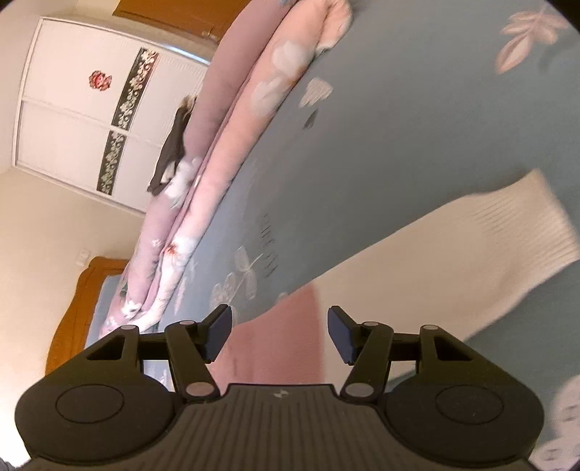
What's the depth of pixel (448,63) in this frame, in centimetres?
Roughly 18.1 centimetres from the viewpoint.
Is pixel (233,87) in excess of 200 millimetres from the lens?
Yes
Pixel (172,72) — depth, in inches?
It's roughly 65.8 inches from the lens.
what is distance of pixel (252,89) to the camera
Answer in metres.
It's roughly 0.553 metres from the lens.
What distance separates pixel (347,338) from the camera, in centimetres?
It's 9.6 centimetres away.
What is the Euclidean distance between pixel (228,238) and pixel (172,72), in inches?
About 75.2 inches.
